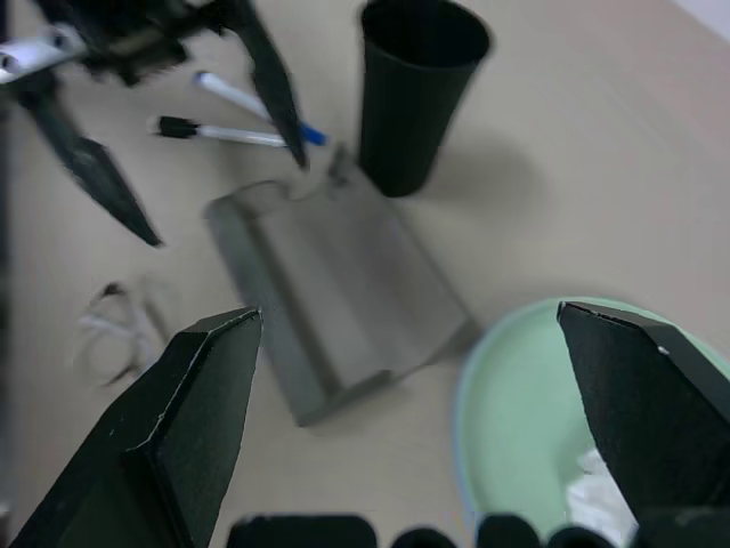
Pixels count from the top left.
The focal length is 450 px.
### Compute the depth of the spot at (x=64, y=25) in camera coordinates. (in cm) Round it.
Around 17 cm

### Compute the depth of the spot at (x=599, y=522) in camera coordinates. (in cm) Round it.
Around 22 cm

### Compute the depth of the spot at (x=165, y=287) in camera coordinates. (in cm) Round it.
Around 28 cm

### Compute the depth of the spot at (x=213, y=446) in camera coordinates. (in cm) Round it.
Around 7 cm

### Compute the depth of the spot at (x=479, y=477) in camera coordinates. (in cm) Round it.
Around 23 cm

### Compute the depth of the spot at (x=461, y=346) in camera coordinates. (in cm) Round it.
Around 27 cm

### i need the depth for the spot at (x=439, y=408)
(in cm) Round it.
Around 25 cm

